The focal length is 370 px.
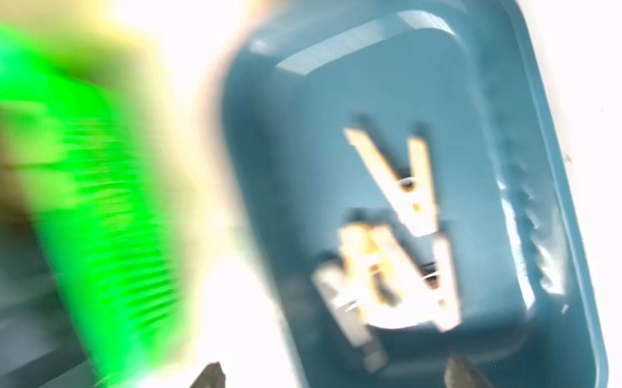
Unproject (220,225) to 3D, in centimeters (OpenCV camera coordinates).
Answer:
(-7.3, 2.3, 31.4)

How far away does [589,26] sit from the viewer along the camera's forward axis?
213 millimetres

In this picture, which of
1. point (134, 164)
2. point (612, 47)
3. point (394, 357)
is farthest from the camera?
point (134, 164)

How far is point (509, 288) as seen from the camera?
252 millimetres

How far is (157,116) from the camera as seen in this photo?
0.31 meters

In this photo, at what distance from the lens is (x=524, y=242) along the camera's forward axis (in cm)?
24.4

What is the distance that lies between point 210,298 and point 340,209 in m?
0.14

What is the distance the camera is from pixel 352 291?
0.944ft

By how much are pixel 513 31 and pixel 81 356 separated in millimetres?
342

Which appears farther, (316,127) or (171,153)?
(171,153)

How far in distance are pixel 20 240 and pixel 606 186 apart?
411 millimetres

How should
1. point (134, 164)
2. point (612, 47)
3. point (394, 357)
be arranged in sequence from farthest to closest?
1. point (134, 164)
2. point (394, 357)
3. point (612, 47)

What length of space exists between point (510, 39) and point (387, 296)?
176 millimetres

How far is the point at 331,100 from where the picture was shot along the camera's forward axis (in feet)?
0.86

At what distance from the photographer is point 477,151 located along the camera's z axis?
0.24 metres

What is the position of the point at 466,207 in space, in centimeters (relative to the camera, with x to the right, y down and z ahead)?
(10.5, 0.8, 25.0)

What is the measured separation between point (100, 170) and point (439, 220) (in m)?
0.24

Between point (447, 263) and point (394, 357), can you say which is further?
point (394, 357)

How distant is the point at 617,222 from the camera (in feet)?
0.75

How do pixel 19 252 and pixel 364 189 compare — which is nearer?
pixel 364 189

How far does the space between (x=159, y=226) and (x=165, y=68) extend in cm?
12.0

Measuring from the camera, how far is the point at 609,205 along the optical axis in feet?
0.75

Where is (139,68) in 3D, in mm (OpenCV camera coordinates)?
(-139, -97, 307)
